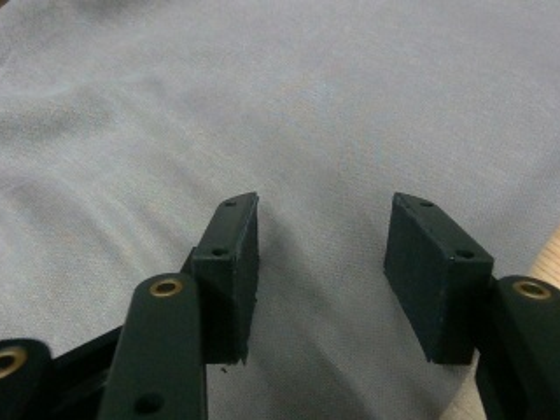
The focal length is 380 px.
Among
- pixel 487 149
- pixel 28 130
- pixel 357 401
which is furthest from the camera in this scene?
pixel 28 130

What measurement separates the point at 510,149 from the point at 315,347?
9.5 cm

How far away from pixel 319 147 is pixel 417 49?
0.065 meters

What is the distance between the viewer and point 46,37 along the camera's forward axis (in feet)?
0.610

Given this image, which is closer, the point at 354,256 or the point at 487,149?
the point at 354,256

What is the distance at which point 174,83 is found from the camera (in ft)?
0.541

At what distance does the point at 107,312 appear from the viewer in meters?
0.111

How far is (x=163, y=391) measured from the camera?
0.047 m

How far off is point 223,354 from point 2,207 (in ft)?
0.402

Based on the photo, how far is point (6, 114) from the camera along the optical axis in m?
0.161

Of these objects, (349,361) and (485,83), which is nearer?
(349,361)

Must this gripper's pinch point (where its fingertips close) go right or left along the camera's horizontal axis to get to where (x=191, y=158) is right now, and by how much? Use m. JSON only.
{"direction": "left", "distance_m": 0.045}

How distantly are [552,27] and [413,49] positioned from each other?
6.1 cm

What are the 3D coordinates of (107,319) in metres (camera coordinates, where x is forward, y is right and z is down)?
(0.108, -0.049, 0.031)

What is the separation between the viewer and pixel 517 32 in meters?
0.159

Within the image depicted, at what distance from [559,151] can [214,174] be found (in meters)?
0.122

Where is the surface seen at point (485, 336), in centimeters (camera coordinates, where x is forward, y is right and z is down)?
(6.6, 3.6, 2.2)

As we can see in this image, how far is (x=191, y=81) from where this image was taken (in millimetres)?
165

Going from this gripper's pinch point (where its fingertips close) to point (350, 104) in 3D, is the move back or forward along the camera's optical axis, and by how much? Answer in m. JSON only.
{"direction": "forward", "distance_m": 0.038}

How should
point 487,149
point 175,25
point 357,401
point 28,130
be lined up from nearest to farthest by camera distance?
point 357,401 < point 487,149 < point 28,130 < point 175,25

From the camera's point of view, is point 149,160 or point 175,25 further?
point 175,25

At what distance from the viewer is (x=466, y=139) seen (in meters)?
0.135

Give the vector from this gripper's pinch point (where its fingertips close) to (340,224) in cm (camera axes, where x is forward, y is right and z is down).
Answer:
(1.0, 0.9, -0.2)

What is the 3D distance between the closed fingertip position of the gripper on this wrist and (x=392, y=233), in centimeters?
2.5

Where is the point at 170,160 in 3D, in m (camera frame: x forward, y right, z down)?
(0.148, -0.042, -0.019)

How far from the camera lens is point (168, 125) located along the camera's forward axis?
6.11 inches

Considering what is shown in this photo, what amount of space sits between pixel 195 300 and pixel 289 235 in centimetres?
6.1
